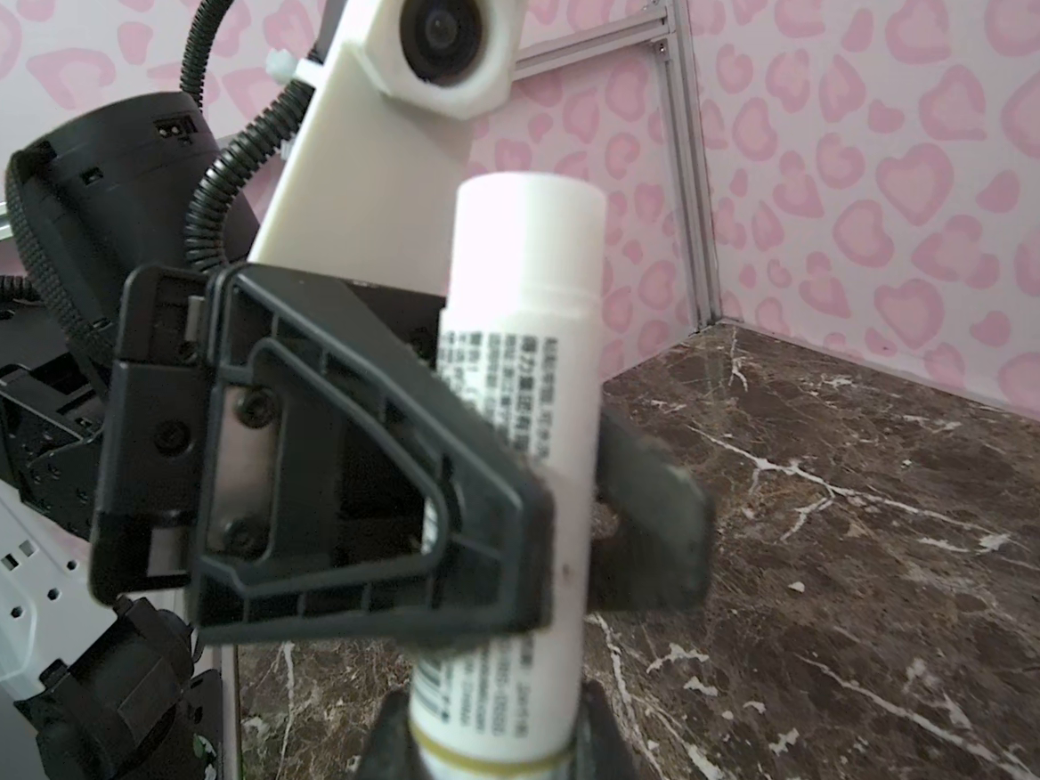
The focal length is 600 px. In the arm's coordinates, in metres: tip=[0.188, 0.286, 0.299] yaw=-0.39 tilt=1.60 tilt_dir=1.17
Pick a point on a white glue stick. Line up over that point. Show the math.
White glue stick: at (492, 707)
Going straight down, the gripper lands at: (478, 676)
Gap right in the image ≈ 0.005 m
Gap up in the image ≈ -0.014 m
Image right, in the arm's axes = (cos(yaw), sin(yaw)) = (cos(-0.39), sin(-0.39)) = (0.925, -0.380)
Image up, in the arm's axes = (-sin(yaw), cos(yaw)) = (0.380, 0.925)
Move = gap right × image right + gap up × image up = 0.005 × (0.925, -0.380) + (-0.014) × (0.380, 0.925) = (-0.001, -0.015) m
New position = tip + move = (0.188, 0.286) + (-0.001, -0.015) = (0.187, 0.271) m
Distance to move = √((-0.001)² + (-0.015)²) = 0.015 m
Lined up before the move (within 0.02 m)? 0.015 < 0.02, so yes
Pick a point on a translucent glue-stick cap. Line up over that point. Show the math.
Translucent glue-stick cap: at (528, 217)
Going straight down, the gripper lands at: (478, 676)
Gap right in the image ≈ 0.024 m
Gap up in the image ≈ 0.017 m
Image right, in the arm's axes = (cos(yaw), sin(yaw)) = (cos(-0.39), sin(-0.39)) = (0.925, -0.380)
Image up, in the arm's axes = (-sin(yaw), cos(yaw)) = (0.380, 0.925)
Move = gap right × image right + gap up × image up = 0.024 × (0.925, -0.380) + 0.017 × (0.380, 0.925) = (0.029, 0.007) m
New position = tip + move = (0.188, 0.286) + (0.029, 0.007) = (0.217, 0.293) m
Distance to move = √(0.029² + 0.007²) = 0.030 m
Lined up before the move (within 0.02 m)? 0.030 ≥ 0.02, so no
